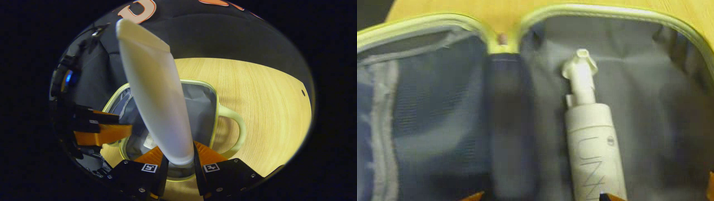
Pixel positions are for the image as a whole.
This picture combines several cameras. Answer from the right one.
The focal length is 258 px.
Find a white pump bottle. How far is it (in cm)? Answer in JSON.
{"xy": [592, 156], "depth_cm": 21.3}
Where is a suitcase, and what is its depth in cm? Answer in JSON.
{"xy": [514, 41], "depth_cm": 22.5}
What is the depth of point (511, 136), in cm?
18.7
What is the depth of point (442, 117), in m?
0.220
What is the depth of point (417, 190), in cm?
19.3
